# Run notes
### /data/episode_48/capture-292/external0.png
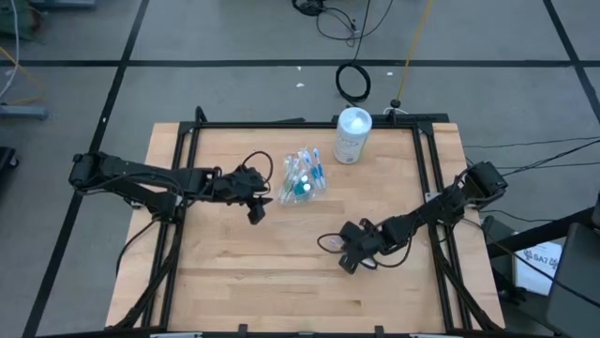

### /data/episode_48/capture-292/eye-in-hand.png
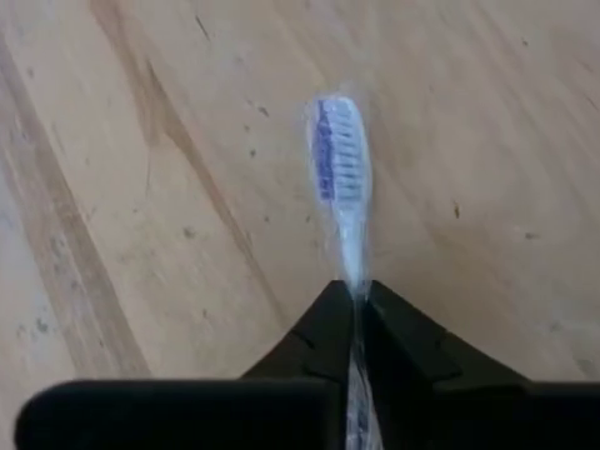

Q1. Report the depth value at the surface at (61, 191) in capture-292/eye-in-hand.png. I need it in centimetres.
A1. 13.9

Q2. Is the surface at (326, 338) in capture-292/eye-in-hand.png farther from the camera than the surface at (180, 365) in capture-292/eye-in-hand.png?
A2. No.

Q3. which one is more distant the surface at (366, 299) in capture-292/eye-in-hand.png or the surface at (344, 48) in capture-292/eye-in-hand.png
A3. surface at (344, 48) in capture-292/eye-in-hand.png

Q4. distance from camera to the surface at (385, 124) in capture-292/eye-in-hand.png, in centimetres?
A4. 11.3

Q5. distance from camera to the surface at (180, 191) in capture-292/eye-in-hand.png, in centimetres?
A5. 12.7

